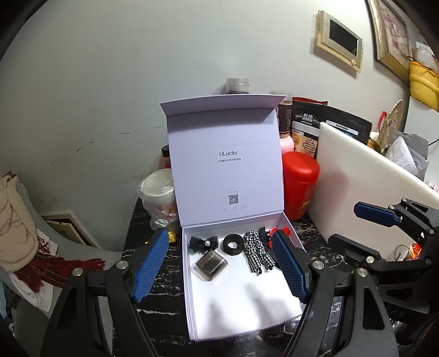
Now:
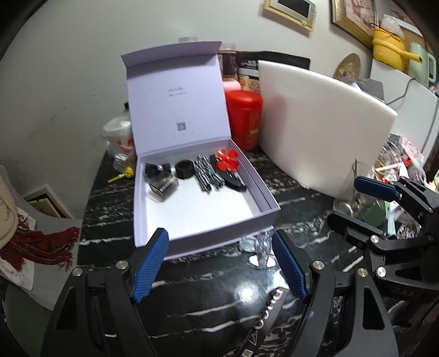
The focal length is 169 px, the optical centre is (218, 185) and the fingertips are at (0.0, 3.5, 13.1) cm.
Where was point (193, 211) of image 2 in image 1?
[242, 293]
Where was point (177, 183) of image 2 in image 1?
[226, 261]
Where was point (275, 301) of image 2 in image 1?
out of view
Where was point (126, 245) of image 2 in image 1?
[171, 321]
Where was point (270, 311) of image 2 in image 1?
out of view
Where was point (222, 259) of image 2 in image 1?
[266, 340]
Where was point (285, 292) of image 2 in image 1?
out of view
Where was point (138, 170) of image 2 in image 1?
[183, 244]
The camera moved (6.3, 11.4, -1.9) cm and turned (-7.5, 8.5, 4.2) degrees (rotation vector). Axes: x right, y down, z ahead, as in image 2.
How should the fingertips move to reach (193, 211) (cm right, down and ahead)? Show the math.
In image 1: (242, 293)
Lens distortion: too large to triangulate
Depth by eye ~ 31.3 cm
Right of the camera ~ -4.8 cm
Down from the camera ~ 4.7 cm
From the fingertips = (right, down, depth) - fingertips = (-4.8, 4.7, 31.3) - (0.0, 3.5, 13.1) = (-4.8, 1.2, 18.2) cm
Between the fingers? no
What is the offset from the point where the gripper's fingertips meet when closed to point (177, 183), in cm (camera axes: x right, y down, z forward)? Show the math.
In image 1: (226, 261)
Lens distortion: too large to triangulate
Depth by eye ~ 33.2 cm
Right of the camera ~ -8.3 cm
Down from the camera ~ -0.6 cm
From the fingertips = (right, down, depth) - fingertips = (-8.3, -0.6, 33.2) - (0.0, 3.5, 13.1) = (-8.3, -4.1, 20.1) cm
Between the fingers? no
